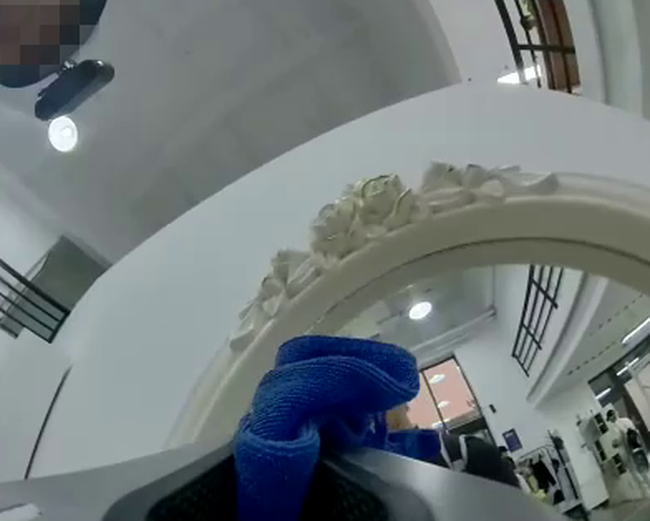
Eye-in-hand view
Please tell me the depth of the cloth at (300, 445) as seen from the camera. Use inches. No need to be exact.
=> 3 in.
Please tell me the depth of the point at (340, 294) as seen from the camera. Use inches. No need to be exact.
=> 9 in.
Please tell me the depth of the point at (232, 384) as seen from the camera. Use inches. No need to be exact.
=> 7 in.
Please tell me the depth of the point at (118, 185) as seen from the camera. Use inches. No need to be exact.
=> 118 in.
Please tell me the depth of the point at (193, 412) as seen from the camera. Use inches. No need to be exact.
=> 7 in.
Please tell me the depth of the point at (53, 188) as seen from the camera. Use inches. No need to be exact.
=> 101 in.
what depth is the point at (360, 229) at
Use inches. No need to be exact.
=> 9 in.
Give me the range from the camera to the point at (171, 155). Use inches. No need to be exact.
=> 122 in.
